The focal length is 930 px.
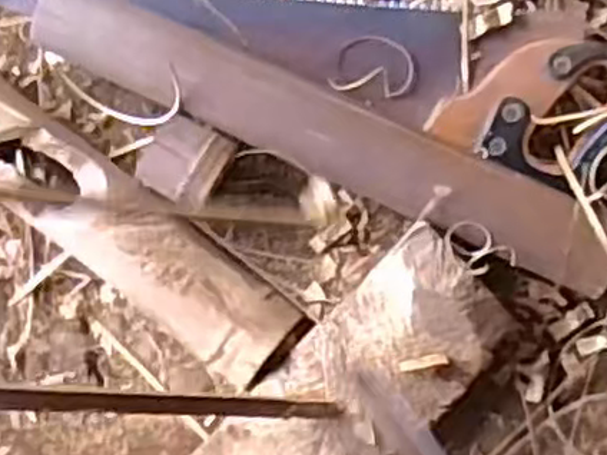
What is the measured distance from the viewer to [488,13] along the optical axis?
0.678 metres

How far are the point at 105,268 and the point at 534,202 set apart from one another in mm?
308

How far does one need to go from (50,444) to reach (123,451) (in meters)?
0.054

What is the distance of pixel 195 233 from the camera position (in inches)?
27.40

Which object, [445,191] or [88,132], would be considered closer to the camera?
[445,191]

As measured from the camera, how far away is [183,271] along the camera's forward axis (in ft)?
2.188

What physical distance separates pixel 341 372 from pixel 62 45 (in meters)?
0.305

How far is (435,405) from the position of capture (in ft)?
2.157

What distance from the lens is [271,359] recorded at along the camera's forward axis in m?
0.675

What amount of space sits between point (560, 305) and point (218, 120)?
286mm

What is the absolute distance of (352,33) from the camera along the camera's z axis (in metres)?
0.705

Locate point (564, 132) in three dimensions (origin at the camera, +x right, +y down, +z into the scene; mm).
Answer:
(196, -71, 688)

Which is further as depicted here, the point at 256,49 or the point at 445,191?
the point at 256,49

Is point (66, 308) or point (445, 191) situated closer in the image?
point (445, 191)

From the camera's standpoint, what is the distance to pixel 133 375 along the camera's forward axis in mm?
702

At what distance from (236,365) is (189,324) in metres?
0.044

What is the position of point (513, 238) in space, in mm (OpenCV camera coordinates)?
(146, 7, 646)

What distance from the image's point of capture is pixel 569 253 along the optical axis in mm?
636

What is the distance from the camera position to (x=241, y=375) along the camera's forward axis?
66.2 centimetres

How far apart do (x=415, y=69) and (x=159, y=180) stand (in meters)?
0.207

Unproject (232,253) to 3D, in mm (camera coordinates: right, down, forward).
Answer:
(-52, 19, 708)
